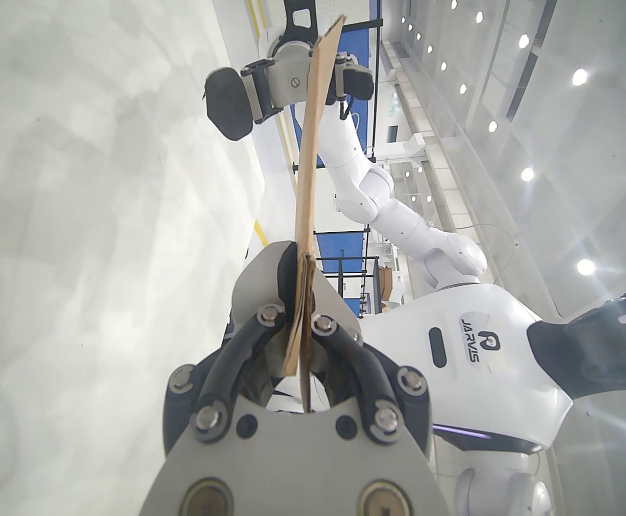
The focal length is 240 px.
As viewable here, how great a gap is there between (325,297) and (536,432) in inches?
18.80

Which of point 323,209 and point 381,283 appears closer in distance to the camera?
point 381,283

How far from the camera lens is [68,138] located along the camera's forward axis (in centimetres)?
18.8

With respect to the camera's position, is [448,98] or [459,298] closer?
[459,298]

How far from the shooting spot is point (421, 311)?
461 millimetres

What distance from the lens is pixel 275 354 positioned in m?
0.09

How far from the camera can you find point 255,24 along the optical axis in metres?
2.17

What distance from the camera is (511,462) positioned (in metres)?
0.33

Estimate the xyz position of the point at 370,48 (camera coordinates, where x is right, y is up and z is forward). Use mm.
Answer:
(730, 2179, 2264)

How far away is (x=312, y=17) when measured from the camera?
0.24m

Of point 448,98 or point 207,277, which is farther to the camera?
point 448,98

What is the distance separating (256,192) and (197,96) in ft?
0.94

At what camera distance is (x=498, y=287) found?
0.46m

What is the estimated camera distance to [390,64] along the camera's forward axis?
5982 millimetres

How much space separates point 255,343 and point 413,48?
28.930 feet

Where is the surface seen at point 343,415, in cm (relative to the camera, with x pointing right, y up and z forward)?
(1.2, -4.2, 6.2)

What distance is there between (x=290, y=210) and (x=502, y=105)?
4341mm
